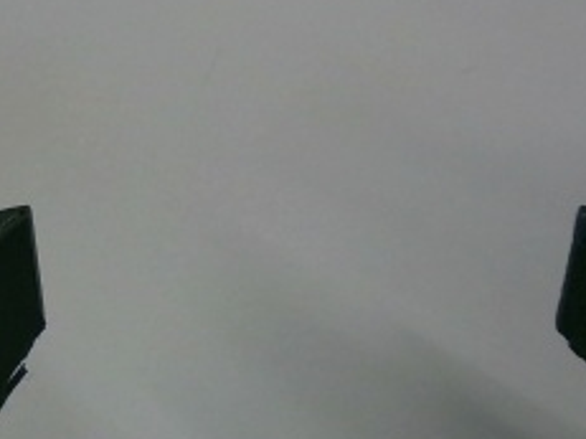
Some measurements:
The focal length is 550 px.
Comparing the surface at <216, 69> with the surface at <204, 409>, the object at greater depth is the surface at <216, 69>.
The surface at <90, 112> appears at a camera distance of 223 mm.
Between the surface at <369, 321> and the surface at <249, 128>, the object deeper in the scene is the surface at <249, 128>.
